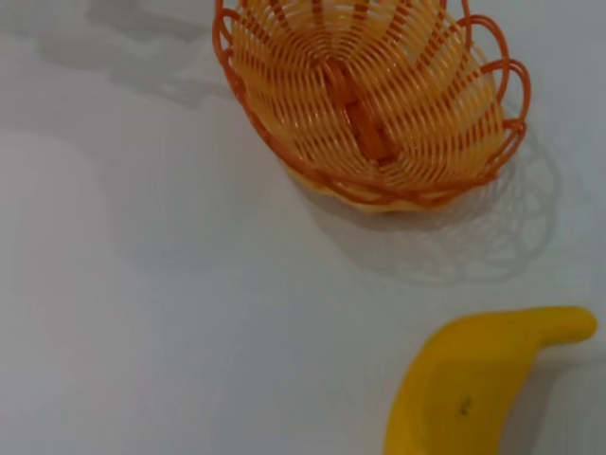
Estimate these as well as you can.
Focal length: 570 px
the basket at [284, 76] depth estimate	31 cm.
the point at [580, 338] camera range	22 cm.
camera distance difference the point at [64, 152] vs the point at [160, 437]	8 cm.
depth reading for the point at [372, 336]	23 cm.
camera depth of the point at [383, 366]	23 cm.
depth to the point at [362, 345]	23 cm.
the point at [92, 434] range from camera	22 cm.
